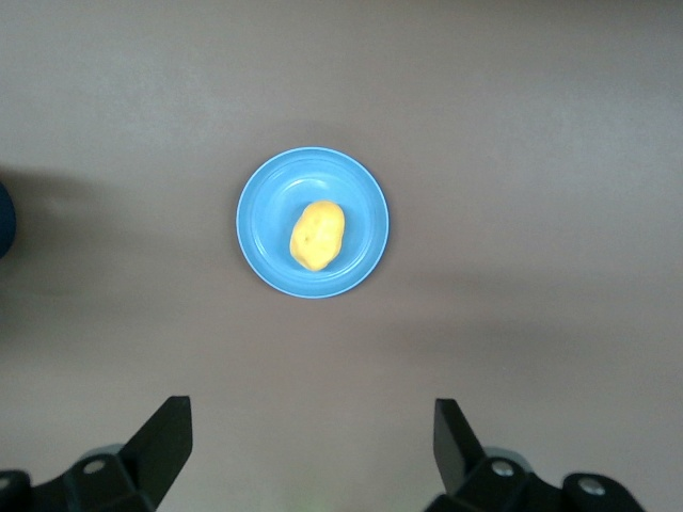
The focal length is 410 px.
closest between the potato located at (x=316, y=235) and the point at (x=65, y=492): the point at (x=65, y=492)
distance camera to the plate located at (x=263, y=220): 55 cm
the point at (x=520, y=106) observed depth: 54 cm
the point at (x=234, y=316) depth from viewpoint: 59 cm
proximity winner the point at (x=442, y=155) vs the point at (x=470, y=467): the point at (x=470, y=467)
